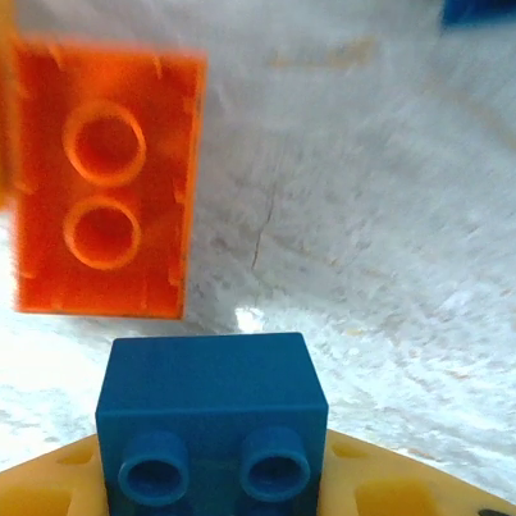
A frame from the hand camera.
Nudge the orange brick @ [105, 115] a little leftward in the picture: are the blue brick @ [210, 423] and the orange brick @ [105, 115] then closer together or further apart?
further apart
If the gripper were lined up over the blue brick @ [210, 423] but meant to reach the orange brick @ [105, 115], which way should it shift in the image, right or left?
left
